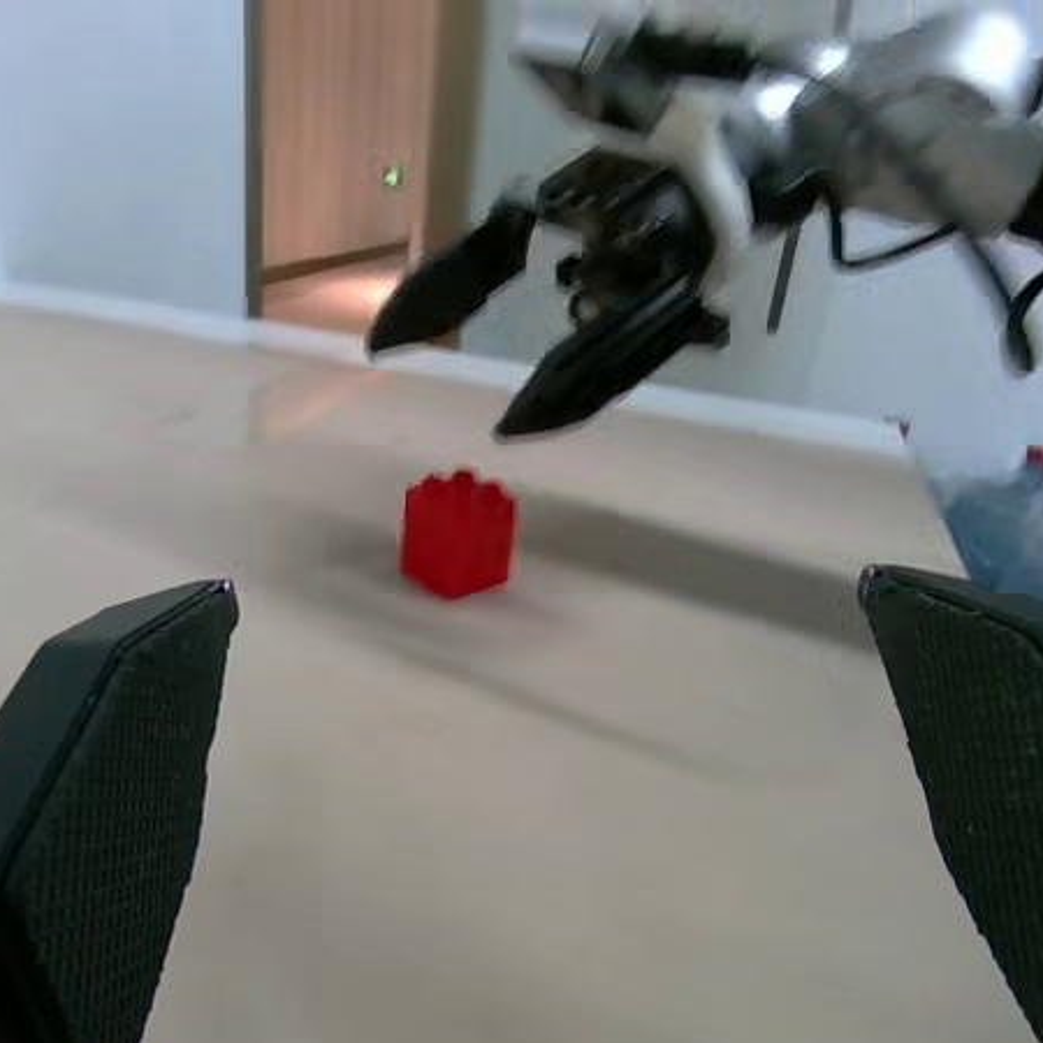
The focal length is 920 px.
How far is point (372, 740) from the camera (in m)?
0.26
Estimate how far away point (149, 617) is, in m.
0.08
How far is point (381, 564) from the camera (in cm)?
36.0
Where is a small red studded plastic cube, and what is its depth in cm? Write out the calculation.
Pixel: (460, 529)
Edge pixels: (453, 599), (464, 468)
Size in pixels = √((464 - 453)² + (599 - 468)²) = 131 px
Real size ≈ 4.9 cm
Distance from the camera = focal length × real size / size in pixels = 920 × 4.9 / 131 = 34.4 cm
